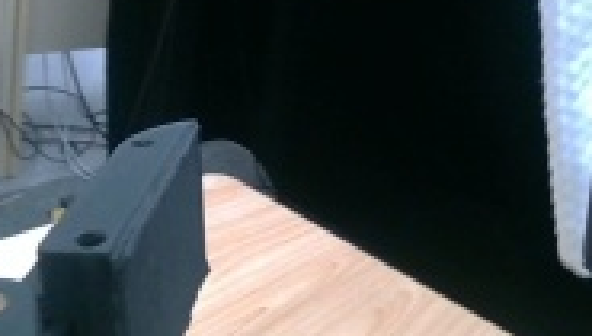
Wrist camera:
Q1. Need depth of point column 225, row 184 from the camera. In feet, please.
A1. I'd say 2.3 ft.

Q2. camera to point column 52, row 68 distance pls
In feet, please.
A2. 6.3 ft, roughly.

Q3. please estimate depth for point column 366, row 4
In feet, please.
A3. Somewhere near 4.6 ft.

Q4. distance point column 97, row 126 and point column 366, row 4
In feet, please.
A4. 3.0 ft or so.

Q5. Quick check: how far is point column 52, row 68 from point column 411, row 289? In feet, please.
A5. roughly 5.1 ft

Q6. Camera-to-point column 33, row 209 range? In feet, please.
A6. 5.3 ft from the camera.

